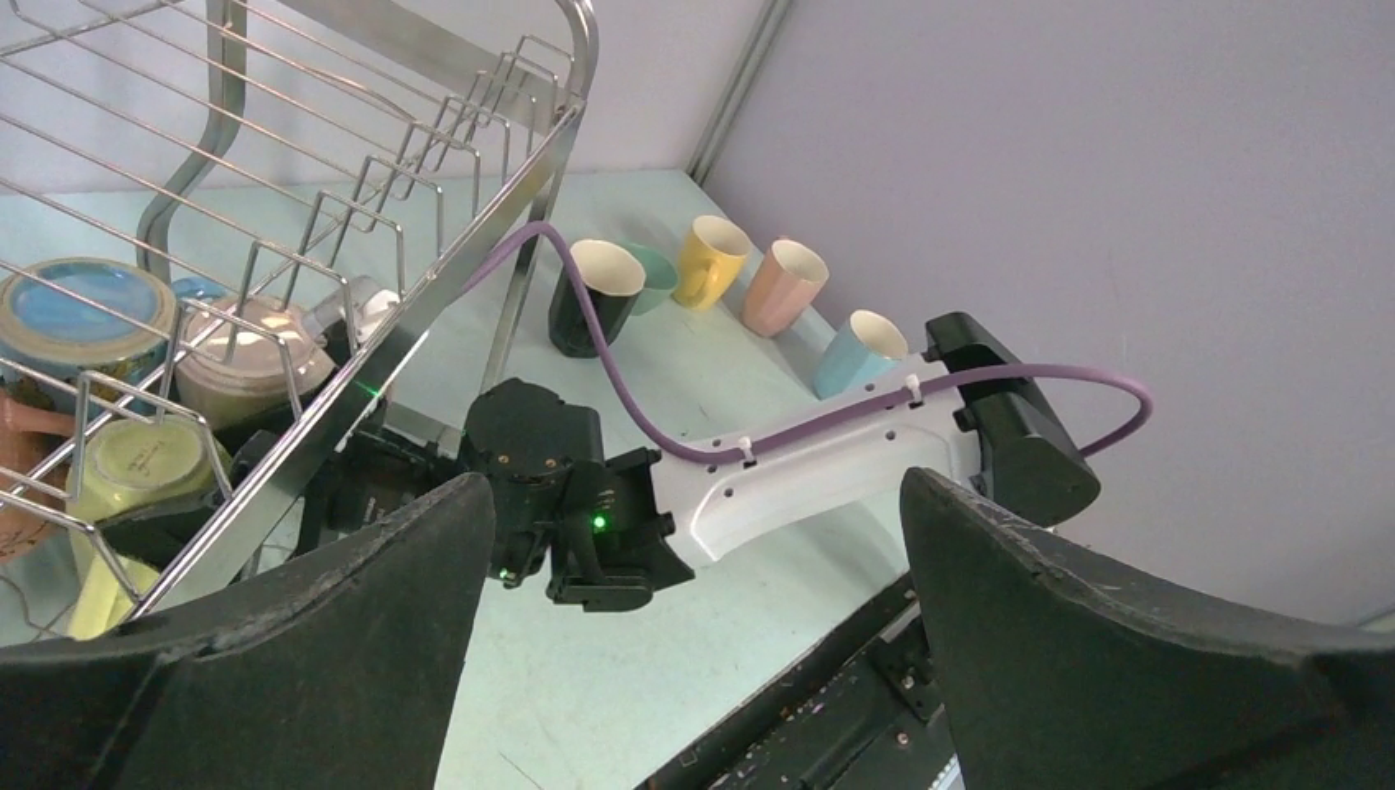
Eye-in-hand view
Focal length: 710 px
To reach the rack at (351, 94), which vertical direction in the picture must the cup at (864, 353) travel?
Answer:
up
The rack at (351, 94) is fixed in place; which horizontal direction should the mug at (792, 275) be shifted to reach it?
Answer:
left
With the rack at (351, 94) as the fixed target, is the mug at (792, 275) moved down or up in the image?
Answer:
up
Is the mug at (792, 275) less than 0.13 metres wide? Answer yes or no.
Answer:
yes
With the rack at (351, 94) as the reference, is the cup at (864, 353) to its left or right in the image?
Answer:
right
